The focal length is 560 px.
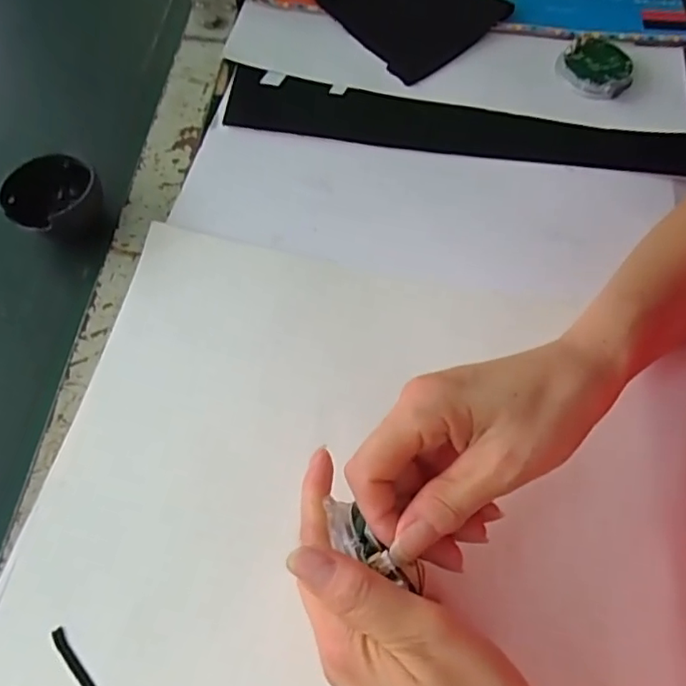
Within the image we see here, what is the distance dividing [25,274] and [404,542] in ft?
1.01

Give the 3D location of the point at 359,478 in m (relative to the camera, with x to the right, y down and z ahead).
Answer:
(0.007, 0.057, 0.234)

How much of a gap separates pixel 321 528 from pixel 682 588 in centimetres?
20.0

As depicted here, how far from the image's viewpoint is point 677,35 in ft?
1.55

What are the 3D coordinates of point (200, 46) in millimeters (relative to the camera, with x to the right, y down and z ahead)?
(-120, -248, 478)

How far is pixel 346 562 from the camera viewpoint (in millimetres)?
219

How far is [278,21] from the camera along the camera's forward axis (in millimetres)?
482

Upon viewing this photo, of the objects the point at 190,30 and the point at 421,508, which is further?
the point at 190,30

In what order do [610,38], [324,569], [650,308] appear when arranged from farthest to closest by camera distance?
[610,38] > [650,308] > [324,569]

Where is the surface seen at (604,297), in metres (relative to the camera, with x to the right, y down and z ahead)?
(0.134, -0.023, 0.287)

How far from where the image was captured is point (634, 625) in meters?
0.29

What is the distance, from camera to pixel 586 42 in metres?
0.47

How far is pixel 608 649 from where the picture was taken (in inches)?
11.39

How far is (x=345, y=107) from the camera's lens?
17.24 inches

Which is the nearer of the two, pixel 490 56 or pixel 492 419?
pixel 492 419

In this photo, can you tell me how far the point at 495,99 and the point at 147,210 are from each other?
0.28 metres

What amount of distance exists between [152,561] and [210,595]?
0.04 m

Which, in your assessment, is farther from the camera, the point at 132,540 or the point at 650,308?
the point at 132,540

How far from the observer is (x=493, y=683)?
8.09 inches

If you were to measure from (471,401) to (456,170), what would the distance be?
246 millimetres

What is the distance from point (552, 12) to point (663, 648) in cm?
49.1

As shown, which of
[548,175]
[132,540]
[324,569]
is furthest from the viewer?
[548,175]

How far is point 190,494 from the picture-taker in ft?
1.07
